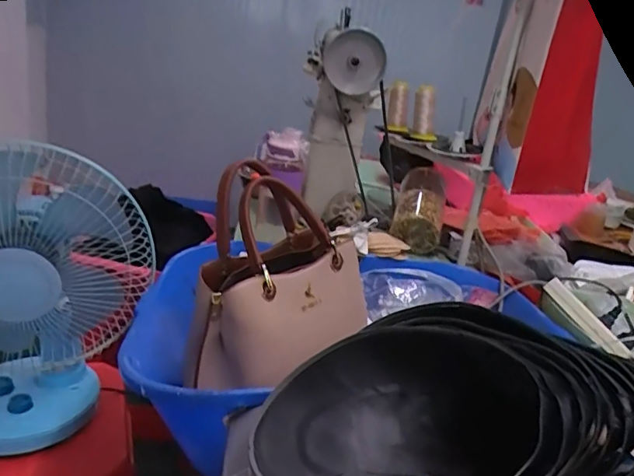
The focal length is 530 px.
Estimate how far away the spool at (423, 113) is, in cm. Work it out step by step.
Edges: (422, 85), (423, 140)
Physical span ~ 11.9 cm
Span in the image = sqrt((423 - 422)**2 + (140 - 85)**2) = 55 px
Depth = focal length * physical span / span in the image = 530 * 11.9 / 55 = 114.7 cm
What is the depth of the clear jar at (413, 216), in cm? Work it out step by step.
Edges: (433, 167), (411, 251)
Physical span ~ 18.1 cm
Span in the image = sqrt((433 - 411)**2 + (251 - 167)**2) = 87 px
Depth = focal length * physical span / span in the image = 530 * 18.1 / 87 = 110.3 cm
